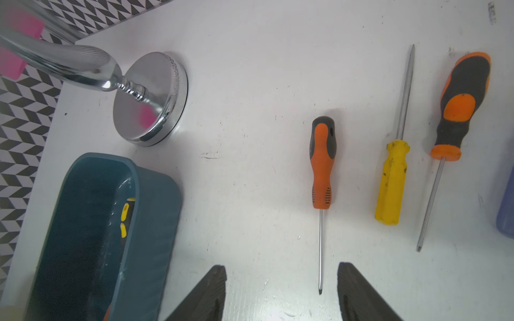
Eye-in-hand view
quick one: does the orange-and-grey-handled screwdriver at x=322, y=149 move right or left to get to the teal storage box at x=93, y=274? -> left
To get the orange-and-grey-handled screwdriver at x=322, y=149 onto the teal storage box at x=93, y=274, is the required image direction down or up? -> down
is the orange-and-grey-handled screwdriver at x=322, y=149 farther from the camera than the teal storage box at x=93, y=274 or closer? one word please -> closer
